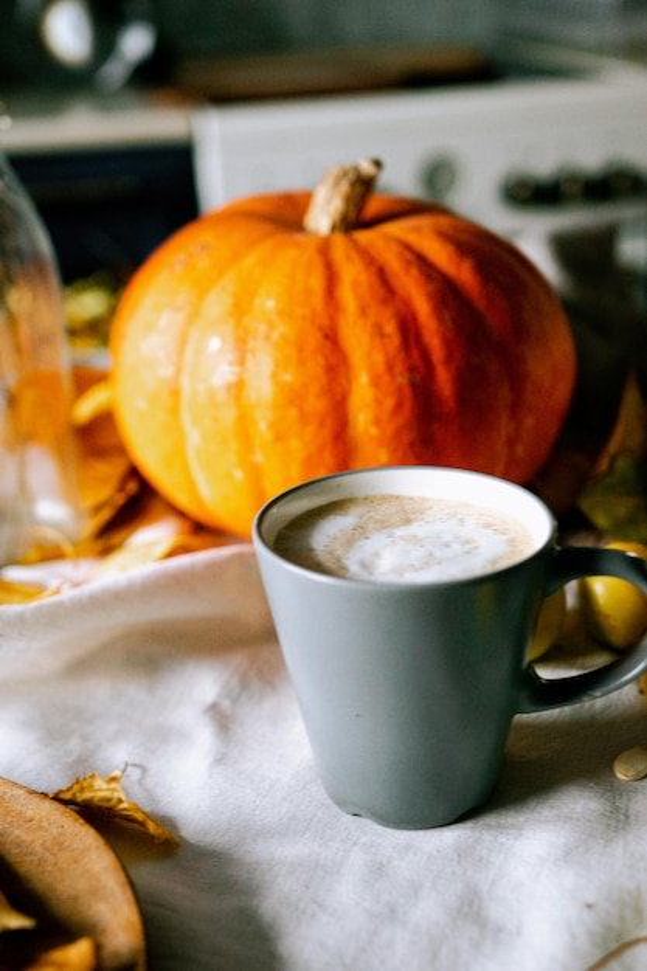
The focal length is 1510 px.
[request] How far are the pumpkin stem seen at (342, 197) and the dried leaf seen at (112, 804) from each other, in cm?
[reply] I'd say 27.6 cm.
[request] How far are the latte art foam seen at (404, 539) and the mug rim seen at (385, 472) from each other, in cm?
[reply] I'd say 3.9 cm.
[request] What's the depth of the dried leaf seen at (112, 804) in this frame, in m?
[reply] 0.477 m.
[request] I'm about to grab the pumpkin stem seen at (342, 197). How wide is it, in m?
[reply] About 0.022 m, judging by the image.
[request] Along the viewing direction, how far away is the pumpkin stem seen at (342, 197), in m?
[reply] Estimated at 0.627 m.
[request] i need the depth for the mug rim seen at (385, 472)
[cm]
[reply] Somewhere near 51.8 cm.
